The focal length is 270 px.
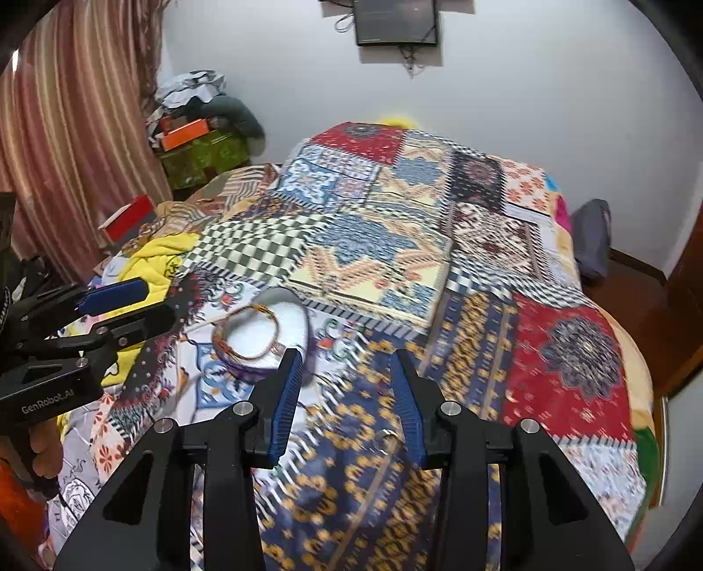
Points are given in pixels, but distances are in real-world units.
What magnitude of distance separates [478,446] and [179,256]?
599 millimetres

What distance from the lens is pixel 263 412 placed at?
0.252 feet

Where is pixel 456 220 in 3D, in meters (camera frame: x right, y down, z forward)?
(0.239, -0.148, 0.523)

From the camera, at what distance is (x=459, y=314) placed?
254 millimetres

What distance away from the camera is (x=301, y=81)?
1.197 meters

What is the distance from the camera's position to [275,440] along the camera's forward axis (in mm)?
68

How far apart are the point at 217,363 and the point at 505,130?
1.493 m

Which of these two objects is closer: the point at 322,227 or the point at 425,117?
the point at 322,227

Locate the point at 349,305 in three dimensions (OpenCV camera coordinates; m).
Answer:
(0.007, 0.016, 0.280)

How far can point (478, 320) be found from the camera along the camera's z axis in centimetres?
24.7

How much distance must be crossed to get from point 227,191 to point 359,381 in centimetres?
104.8

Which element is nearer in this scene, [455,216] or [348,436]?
[348,436]

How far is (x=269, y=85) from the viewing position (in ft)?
4.111

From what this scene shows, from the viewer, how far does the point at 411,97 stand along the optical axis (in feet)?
3.586

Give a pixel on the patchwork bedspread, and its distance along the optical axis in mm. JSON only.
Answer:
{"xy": [483, 281], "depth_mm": 305}

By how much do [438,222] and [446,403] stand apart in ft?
1.625

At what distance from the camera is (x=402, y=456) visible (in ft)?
0.620

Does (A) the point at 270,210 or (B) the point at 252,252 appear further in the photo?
(A) the point at 270,210

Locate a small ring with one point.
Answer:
(385, 436)
